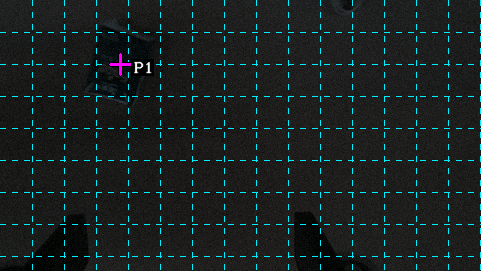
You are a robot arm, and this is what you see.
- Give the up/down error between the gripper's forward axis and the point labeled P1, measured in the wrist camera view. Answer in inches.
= up: 2.5
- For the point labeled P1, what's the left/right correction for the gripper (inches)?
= left: 3.2
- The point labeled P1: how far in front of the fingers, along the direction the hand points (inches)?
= 7.8
